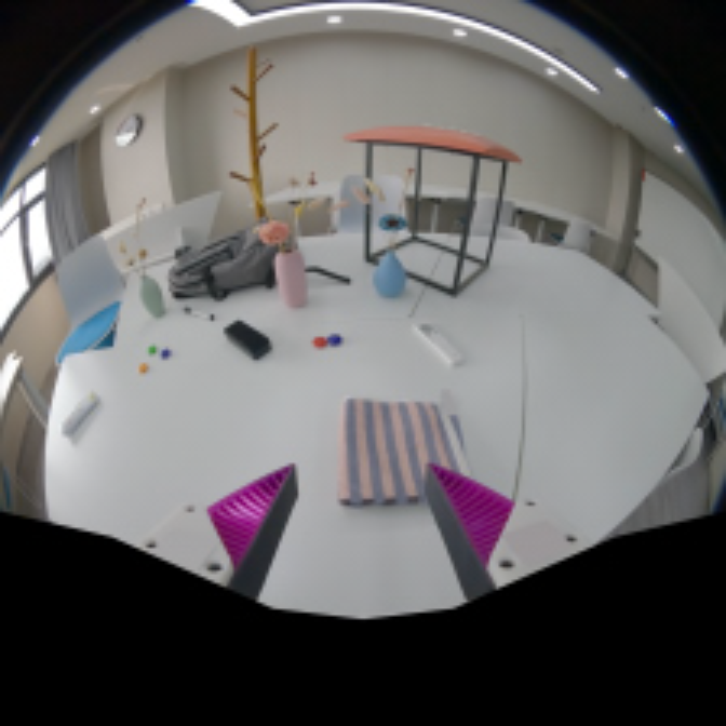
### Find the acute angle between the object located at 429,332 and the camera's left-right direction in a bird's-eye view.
About 62 degrees.

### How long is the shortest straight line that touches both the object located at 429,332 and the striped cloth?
About 11.8 cm.

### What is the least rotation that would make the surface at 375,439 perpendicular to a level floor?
About 87 degrees.

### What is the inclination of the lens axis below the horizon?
About 44 degrees.

